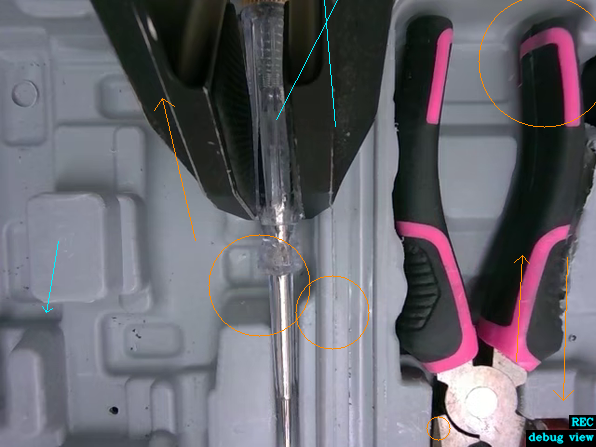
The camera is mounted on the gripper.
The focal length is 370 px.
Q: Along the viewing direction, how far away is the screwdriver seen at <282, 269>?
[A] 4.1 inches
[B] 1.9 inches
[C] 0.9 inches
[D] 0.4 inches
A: [A] 4.1 inches
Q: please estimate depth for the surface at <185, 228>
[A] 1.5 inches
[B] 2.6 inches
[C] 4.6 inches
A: [C] 4.6 inches
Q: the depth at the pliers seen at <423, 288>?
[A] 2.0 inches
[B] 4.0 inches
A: [B] 4.0 inches
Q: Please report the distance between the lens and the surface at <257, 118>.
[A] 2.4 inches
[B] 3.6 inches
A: [B] 3.6 inches
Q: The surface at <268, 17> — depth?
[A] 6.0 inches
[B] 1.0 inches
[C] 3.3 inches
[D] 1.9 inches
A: [C] 3.3 inches
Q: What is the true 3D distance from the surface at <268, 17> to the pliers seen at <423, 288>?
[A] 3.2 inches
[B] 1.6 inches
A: [A] 3.2 inches
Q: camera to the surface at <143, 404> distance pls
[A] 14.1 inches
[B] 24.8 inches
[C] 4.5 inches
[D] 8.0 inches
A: [C] 4.5 inches
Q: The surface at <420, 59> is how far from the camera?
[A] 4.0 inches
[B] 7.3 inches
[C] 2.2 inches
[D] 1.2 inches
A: [A] 4.0 inches
